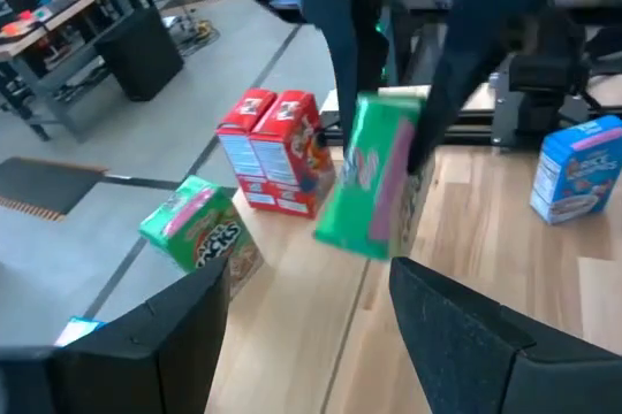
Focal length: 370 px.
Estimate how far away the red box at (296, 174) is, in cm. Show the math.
True span ≈ 13.1 cm
Edges: (277, 99), (308, 216)
Span in pixels = √((308 - 277)² + (216 - 99)²) = 121 px
Distance = focal length · true span / span in pixels = 370 · 13.1 / 121 = 40.1 cm
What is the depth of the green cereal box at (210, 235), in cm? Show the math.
True span ≈ 7.0 cm
Edges: (180, 266), (236, 210)
Span in pixels = √((236 - 180)² + (266 - 210)²) = 79 px
Distance = focal length · true span / span in pixels = 370 · 7.0 / 79 = 32.8 cm
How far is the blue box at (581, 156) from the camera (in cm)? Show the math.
True span ≈ 13.9 cm
Edges: (551, 223), (600, 117)
Span in pixels = √((600 - 551)² + (223 - 117)²) = 117 px
Distance = focal length · true span / span in pixels = 370 · 13.9 / 117 = 44.0 cm
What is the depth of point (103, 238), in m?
2.234
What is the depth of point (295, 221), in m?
0.436
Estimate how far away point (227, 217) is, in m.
0.344
